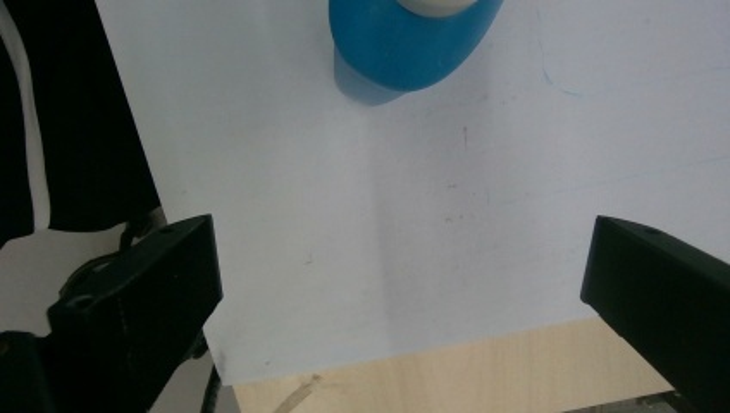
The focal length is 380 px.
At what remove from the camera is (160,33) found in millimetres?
253

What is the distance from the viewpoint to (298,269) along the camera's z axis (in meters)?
0.301

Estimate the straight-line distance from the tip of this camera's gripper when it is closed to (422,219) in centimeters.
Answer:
18.9

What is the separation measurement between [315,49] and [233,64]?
0.059m

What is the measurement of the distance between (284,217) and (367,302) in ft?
0.322

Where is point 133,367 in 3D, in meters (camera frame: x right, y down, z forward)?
(-0.040, 0.028, 0.064)

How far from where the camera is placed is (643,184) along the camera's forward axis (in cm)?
30.2

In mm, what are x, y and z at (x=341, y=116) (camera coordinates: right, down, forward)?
(-17, -66, 274)

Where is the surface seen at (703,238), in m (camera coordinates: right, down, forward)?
(0.289, 0.028, 0.317)

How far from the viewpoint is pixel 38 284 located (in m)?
0.940

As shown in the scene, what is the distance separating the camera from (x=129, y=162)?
1.232 ft

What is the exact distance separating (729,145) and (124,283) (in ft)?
1.353

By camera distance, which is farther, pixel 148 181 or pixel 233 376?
pixel 148 181

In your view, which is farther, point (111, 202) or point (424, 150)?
point (111, 202)

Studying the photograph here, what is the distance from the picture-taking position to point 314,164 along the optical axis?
28.1 centimetres

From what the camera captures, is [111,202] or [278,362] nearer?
[278,362]

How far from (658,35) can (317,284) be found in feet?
1.048

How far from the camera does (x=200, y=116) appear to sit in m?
0.268

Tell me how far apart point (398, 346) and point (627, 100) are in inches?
10.59

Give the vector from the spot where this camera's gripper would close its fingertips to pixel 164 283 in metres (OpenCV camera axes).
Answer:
(-0.048, 0.008, -0.040)

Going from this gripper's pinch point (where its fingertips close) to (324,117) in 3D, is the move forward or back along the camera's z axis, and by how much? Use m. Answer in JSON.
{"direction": "forward", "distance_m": 0.161}

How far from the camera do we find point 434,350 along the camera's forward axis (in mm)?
337

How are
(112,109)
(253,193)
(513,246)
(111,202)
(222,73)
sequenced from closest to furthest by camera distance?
1. (222,73)
2. (253,193)
3. (513,246)
4. (112,109)
5. (111,202)

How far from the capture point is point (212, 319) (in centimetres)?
30.6

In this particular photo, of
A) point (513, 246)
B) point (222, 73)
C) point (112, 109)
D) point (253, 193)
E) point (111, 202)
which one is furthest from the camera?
point (111, 202)

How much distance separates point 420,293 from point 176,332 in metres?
0.256

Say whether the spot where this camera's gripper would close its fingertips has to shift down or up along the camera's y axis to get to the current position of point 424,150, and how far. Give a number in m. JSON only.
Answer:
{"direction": "up", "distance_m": 0.049}
